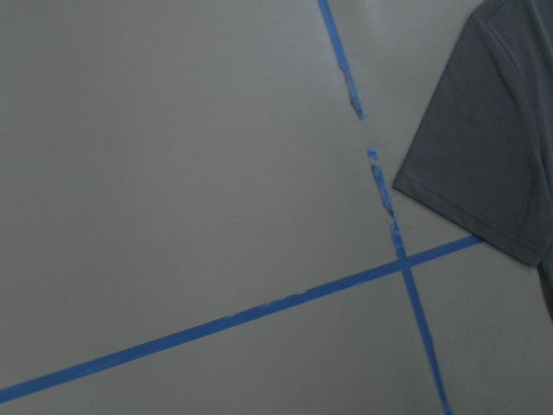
Operator: Judging by depth only, is the point at <27, 105> nearer to the viewer than the point at <442, 198>?
Robot: yes
Operator: How far is the point at <12, 303> from where the picture was taken (inches)? Answer in a sentence.
Robot: The point at <12, 303> sits about 12.4 inches away.
Operator: Say which is more distant from the camera: the point at <324, 90> or the point at <137, 294>. Tell me briefly.
Robot: the point at <324, 90>
Operator: distance camera the point at <327, 266>
Give it in inches. Tell me briefly.
Robot: About 14.5 inches from the camera.
Operator: how far away is the point at <388, 93> from the camera in this shot
Give it in inches. Answer in a sentence.
Robot: That's 15.9 inches.
Operator: What is the Euclidean distance between the point at <388, 93> and the point at <27, 105> (inches)? Tell me briefly.
Robot: Estimated: 13.0 inches.
